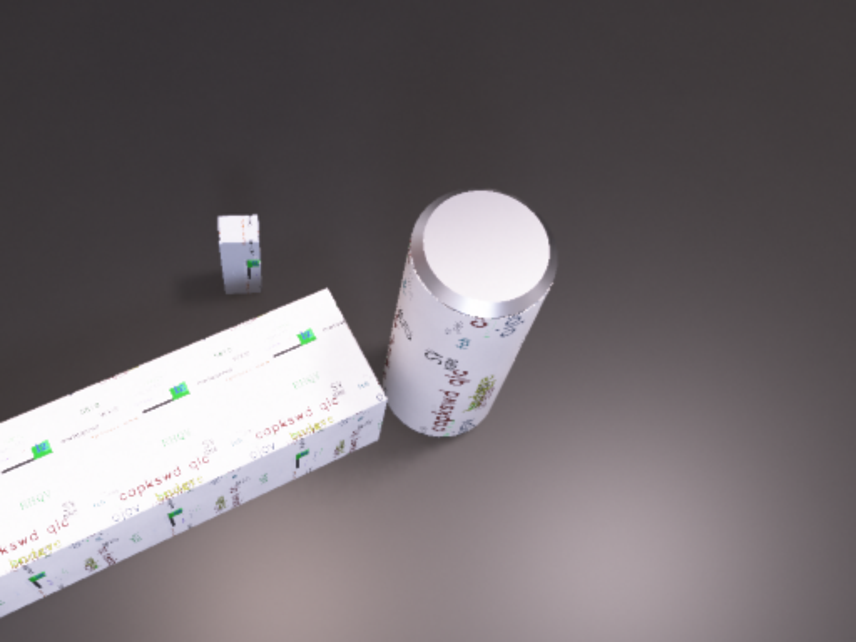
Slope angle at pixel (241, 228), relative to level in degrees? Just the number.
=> 0
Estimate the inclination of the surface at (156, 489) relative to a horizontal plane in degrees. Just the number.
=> 0
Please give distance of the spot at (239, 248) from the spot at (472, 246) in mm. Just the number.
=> 133
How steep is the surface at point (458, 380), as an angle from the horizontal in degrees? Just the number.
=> 90
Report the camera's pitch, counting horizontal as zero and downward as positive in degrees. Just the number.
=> 64
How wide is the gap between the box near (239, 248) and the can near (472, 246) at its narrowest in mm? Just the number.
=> 69
